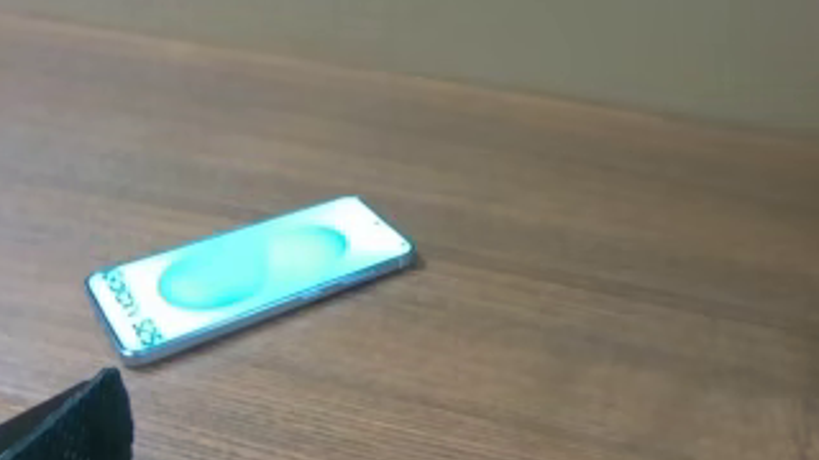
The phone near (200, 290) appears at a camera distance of 38.6 cm.
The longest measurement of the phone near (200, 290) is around 14.2 cm.
